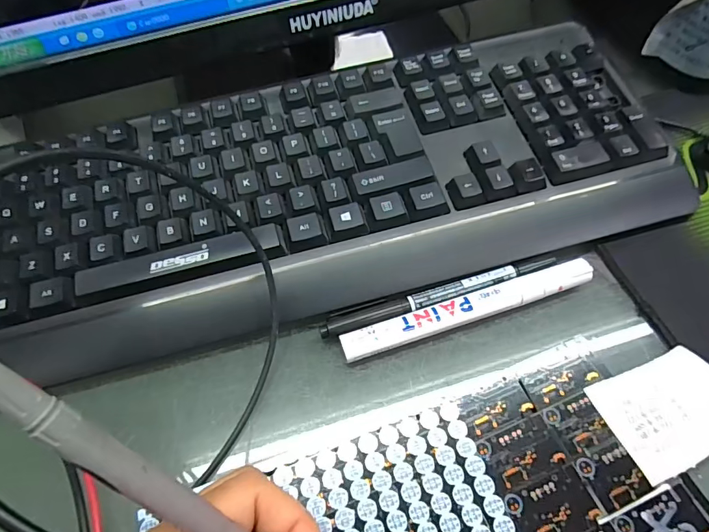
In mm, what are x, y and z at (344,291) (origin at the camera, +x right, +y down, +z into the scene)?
(-6, 14, 249)

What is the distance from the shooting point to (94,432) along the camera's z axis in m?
0.110

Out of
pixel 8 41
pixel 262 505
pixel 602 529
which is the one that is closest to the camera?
pixel 262 505

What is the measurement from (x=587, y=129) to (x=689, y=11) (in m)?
0.118

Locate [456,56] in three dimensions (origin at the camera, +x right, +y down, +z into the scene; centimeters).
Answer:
(6.7, -14.0, 30.0)

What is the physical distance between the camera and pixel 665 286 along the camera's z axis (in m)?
0.256

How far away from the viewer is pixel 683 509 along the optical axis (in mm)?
191

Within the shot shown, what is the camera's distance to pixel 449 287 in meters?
0.249

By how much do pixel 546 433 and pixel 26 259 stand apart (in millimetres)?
284

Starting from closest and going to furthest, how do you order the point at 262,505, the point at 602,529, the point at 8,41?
1. the point at 262,505
2. the point at 602,529
3. the point at 8,41

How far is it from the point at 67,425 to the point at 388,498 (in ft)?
0.455

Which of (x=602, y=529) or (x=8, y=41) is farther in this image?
(x=8, y=41)

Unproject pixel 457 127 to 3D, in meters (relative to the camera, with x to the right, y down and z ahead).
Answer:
(0.064, -0.088, 0.283)

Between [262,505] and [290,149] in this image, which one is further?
[290,149]

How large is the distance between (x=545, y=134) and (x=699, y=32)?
138 millimetres

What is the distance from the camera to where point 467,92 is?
0.289 metres

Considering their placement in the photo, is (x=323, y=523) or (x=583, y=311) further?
(x=583, y=311)

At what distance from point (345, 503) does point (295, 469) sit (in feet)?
0.088

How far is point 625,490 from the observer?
196 millimetres

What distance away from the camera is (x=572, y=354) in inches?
9.14

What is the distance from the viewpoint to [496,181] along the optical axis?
26.0cm

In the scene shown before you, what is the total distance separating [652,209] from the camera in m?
0.273

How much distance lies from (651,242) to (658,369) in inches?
3.37
